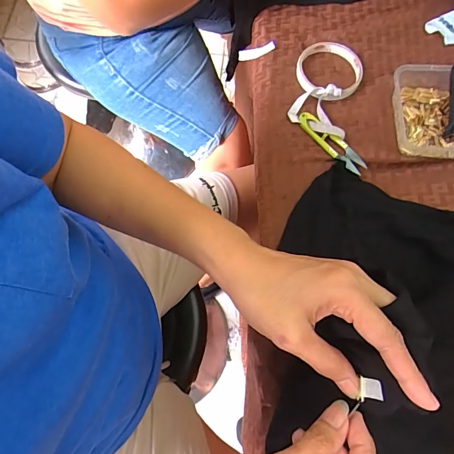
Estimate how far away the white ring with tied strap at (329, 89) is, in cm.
46.0
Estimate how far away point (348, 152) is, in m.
0.43
